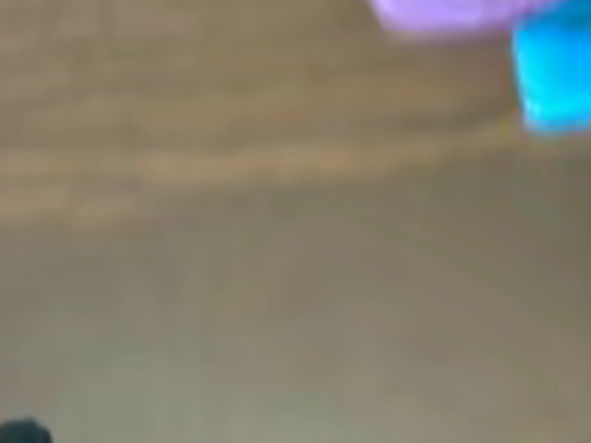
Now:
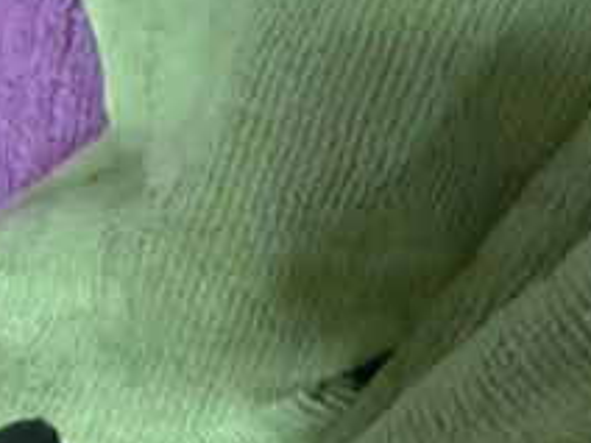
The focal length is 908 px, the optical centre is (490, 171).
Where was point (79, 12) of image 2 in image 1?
out of view
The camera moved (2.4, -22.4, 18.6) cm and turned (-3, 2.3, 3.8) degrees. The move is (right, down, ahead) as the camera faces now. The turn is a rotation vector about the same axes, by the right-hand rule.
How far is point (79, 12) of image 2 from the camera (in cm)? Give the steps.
Match in image 1: out of view, so can't triangulate
Depth ≈ 20.6 cm
